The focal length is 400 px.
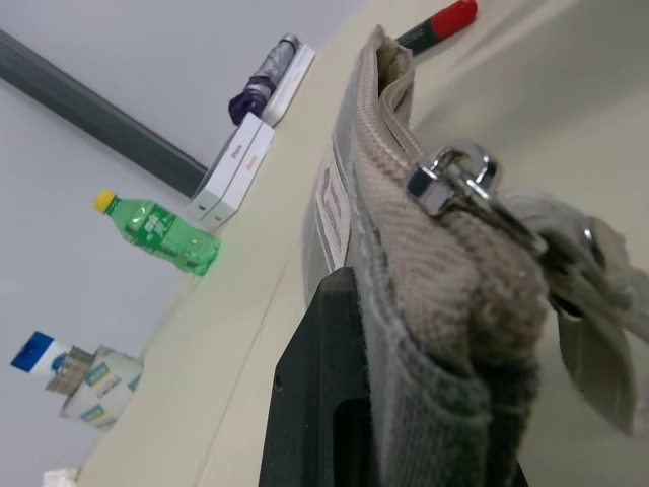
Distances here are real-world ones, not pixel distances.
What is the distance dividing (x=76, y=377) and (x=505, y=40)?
1.713ft

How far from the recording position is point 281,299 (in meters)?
0.276

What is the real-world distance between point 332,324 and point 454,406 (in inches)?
0.89

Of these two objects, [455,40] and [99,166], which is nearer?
[455,40]

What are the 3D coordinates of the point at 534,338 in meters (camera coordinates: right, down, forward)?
(0.029, 0.013, 0.055)

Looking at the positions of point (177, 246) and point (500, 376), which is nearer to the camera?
point (500, 376)

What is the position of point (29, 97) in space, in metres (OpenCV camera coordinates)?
(-0.592, -0.298, 0.793)

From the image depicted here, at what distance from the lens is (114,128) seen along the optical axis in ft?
2.687

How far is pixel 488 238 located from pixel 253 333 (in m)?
0.244

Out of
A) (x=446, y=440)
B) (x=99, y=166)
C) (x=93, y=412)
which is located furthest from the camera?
(x=99, y=166)

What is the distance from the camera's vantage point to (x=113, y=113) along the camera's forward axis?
2.678 ft

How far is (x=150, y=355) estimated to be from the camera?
50.2 cm

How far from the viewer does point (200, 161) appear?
91.6cm

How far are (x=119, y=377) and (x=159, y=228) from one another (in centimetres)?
18.2

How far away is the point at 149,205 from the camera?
47.7 cm

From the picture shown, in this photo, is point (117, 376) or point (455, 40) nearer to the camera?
point (455, 40)

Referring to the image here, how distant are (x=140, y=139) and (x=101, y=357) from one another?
0.527m

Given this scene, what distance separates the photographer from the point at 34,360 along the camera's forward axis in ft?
1.442

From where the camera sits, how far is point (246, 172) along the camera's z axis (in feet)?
1.842

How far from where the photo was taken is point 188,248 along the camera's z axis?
1.591 ft

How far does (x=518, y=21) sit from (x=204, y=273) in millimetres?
412

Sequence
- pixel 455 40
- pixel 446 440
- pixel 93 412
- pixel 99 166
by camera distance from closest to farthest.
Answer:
pixel 446 440 → pixel 455 40 → pixel 93 412 → pixel 99 166

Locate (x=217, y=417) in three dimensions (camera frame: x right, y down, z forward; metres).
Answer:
(-0.069, 0.110, 0.255)
